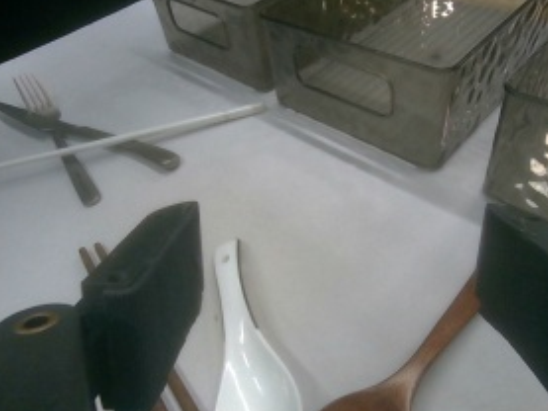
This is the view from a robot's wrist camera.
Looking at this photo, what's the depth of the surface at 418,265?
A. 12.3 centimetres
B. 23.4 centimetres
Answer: B
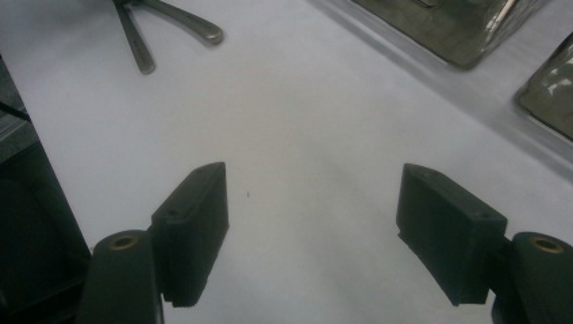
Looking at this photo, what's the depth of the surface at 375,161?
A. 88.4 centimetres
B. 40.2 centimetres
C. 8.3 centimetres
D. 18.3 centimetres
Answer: D
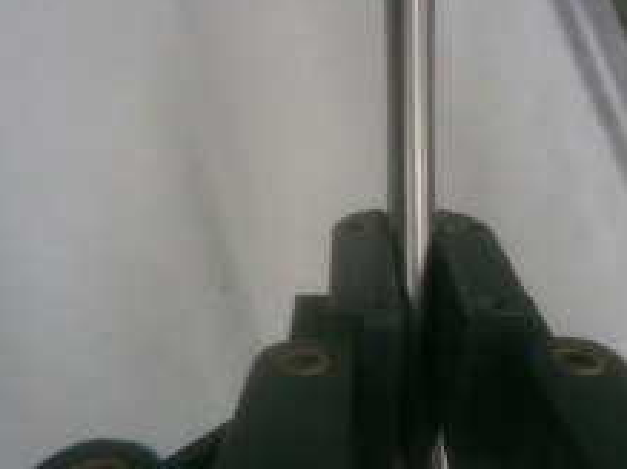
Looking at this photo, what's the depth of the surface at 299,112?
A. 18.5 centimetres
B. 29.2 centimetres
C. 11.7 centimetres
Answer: A
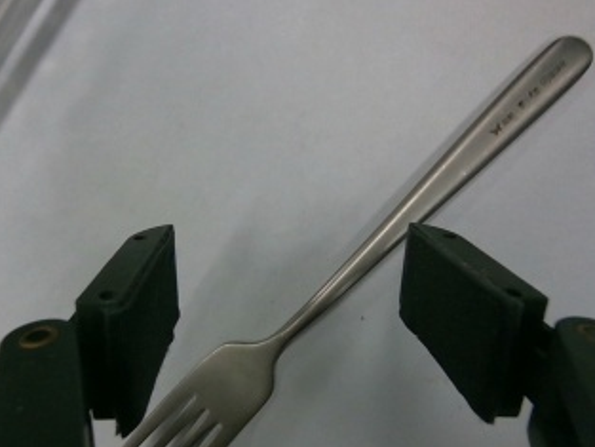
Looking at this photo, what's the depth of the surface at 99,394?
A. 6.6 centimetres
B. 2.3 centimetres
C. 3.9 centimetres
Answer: A
